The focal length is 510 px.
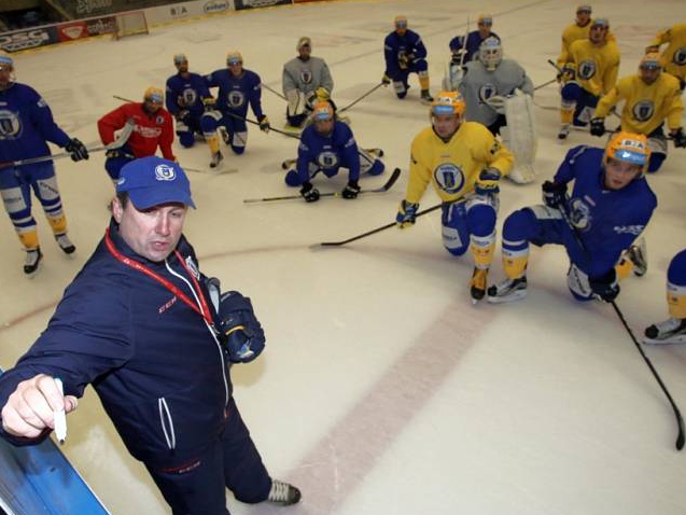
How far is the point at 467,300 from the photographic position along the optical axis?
3.64 metres

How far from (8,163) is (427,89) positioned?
5872 mm

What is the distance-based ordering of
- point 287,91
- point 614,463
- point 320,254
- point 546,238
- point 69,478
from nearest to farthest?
point 69,478
point 614,463
point 546,238
point 320,254
point 287,91

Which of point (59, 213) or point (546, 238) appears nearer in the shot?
point (546, 238)

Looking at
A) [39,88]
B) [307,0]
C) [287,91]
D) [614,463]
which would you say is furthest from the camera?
[307,0]

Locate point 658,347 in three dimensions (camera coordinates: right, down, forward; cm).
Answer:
(193, 55, 311)

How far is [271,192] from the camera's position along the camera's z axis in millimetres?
5526

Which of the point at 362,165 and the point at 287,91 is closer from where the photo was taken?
the point at 362,165

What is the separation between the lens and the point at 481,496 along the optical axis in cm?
235

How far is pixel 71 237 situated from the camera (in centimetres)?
492

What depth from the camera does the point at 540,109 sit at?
7.28 metres

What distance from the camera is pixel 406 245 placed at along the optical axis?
4368 mm

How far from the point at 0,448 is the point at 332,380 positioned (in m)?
2.05

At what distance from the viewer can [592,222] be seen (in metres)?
3.18

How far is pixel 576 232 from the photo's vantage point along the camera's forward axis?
3.31m

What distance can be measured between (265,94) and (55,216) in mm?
5282

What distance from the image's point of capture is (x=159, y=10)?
17735 millimetres

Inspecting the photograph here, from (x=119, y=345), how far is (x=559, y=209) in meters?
2.99

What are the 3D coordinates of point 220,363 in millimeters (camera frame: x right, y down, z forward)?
(-407, 352, 1700)

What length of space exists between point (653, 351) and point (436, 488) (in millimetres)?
1666

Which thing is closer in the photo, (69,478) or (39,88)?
(69,478)

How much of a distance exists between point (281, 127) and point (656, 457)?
20.5ft

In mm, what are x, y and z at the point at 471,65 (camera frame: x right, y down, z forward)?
(1378, -2066, 5476)
